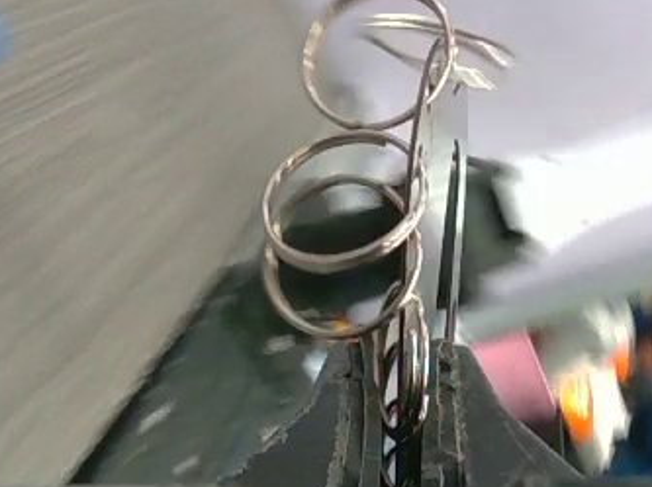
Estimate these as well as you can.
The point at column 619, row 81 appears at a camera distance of 71.3 cm.
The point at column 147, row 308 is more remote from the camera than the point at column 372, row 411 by 27.4 cm.
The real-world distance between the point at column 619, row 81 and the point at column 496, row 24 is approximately 13.1 cm.
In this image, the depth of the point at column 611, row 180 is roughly 47.8 cm.
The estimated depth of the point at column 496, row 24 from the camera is 71.1 cm.
